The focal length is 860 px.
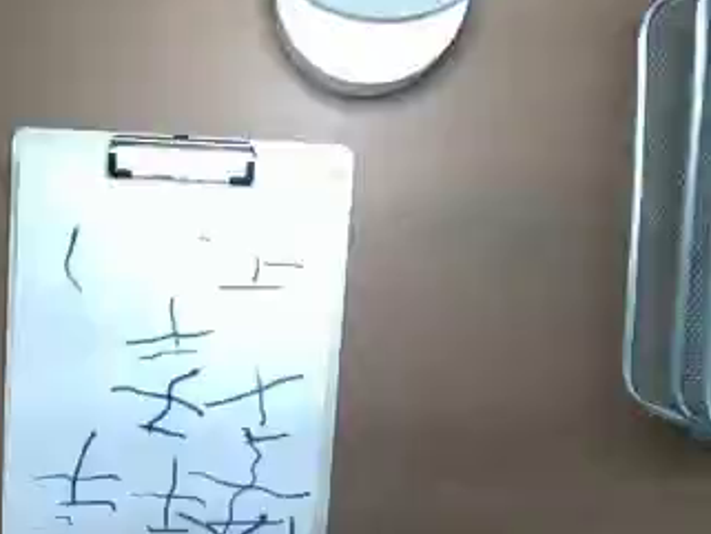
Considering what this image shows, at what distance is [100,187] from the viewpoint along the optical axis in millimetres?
551

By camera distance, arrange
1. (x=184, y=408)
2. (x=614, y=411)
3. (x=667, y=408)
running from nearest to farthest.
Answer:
(x=667, y=408), (x=184, y=408), (x=614, y=411)

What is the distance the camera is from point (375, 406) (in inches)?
22.66

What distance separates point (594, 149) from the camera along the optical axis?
59.3 centimetres

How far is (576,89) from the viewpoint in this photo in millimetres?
592

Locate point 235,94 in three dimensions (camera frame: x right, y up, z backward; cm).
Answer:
(-7.9, 11.1, -56.6)

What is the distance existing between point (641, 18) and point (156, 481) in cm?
43.4

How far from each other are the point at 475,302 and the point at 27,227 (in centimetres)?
29.9

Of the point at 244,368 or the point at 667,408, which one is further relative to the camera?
the point at 244,368

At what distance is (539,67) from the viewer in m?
0.589

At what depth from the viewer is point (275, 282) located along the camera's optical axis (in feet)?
1.858

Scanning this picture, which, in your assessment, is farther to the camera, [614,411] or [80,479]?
[614,411]

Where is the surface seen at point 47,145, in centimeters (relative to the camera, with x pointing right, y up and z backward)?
(-20.0, 8.0, -54.7)

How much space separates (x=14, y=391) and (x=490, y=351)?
0.319 metres

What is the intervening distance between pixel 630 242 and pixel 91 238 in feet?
1.154

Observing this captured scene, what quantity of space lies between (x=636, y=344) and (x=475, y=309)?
10.1 cm

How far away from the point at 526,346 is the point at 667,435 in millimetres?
114

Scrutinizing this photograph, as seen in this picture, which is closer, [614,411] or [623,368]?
[623,368]

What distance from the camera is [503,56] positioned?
587mm

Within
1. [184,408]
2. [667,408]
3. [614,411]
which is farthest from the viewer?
[614,411]

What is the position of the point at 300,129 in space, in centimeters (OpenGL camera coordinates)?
(-3.8, 8.8, -57.1)

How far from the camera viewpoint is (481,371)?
0.584 meters

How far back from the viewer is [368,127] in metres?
0.576
